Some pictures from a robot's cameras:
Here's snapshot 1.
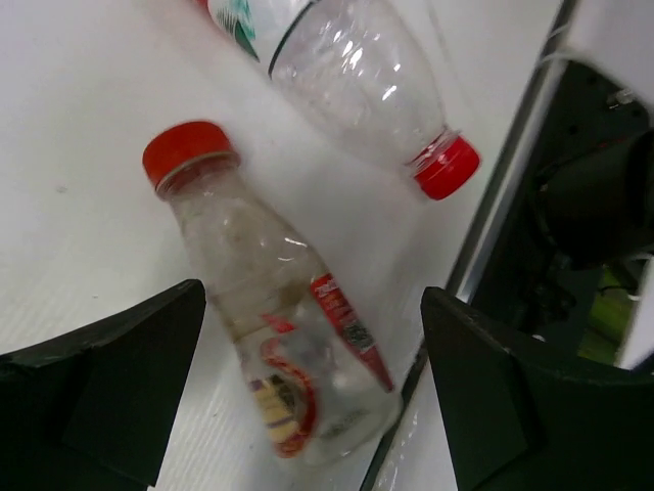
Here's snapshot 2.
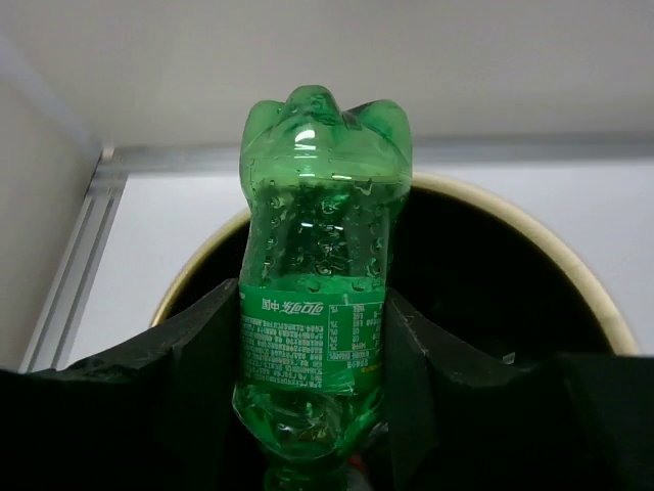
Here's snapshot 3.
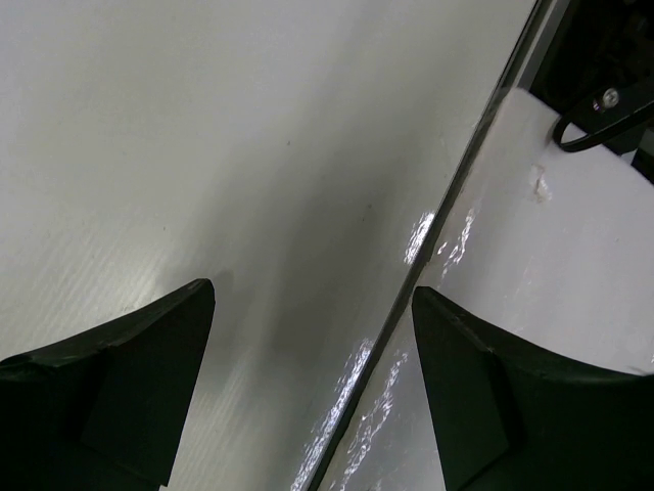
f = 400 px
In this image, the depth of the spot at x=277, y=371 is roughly 185 mm.
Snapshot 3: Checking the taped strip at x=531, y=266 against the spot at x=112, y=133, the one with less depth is the spot at x=112, y=133.
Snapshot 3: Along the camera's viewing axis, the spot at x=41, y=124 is 169 mm out.
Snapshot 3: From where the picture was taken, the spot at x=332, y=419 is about 189 mm away.
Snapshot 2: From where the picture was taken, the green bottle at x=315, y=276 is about 124 mm away.
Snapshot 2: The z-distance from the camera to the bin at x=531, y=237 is 204 mm.
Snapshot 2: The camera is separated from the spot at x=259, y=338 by 107 mm.
